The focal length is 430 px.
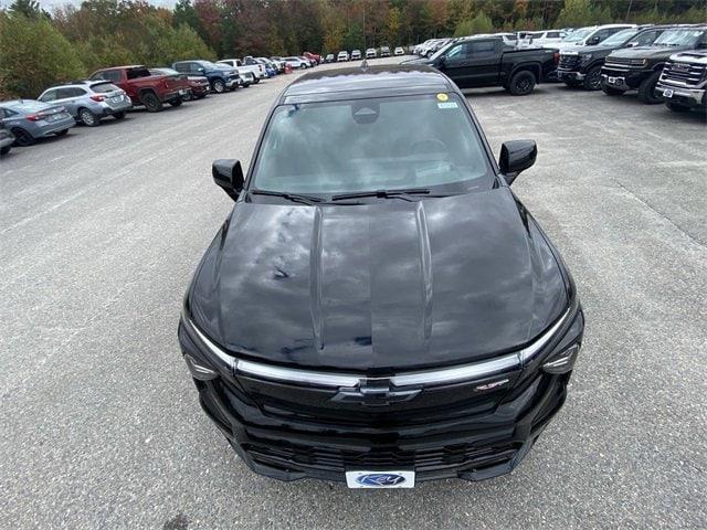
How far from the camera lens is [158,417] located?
2.67m

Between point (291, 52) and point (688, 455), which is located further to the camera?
point (291, 52)

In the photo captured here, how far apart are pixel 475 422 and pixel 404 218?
112cm

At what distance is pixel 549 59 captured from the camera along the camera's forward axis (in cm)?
1420

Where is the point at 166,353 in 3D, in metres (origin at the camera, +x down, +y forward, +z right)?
(0.67, 3.23, -1.41)

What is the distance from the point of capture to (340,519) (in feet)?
6.62

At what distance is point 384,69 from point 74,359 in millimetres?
3479

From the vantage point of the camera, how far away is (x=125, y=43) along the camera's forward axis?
31.3 metres

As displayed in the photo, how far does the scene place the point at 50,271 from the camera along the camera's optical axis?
4.72 m

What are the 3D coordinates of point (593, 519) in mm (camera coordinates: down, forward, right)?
(1153, 1942, 1088)

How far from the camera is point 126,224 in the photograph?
19.3 feet

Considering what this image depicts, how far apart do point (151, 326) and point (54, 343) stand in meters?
0.76

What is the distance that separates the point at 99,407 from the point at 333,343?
1999 millimetres

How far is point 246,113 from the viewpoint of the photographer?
15.7m

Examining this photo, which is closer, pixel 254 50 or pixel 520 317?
pixel 520 317

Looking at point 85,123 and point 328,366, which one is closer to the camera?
point 328,366

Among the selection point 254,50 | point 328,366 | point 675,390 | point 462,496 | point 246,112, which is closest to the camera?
point 328,366

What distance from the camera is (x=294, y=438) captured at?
68.4 inches

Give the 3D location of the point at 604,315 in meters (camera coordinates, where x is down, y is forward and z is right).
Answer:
(0.38, 3.28, 1.92)

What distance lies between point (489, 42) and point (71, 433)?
622 inches

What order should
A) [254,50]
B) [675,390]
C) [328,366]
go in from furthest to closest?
[254,50], [675,390], [328,366]

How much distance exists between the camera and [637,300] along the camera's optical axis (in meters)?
3.44

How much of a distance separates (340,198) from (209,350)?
4.00 ft
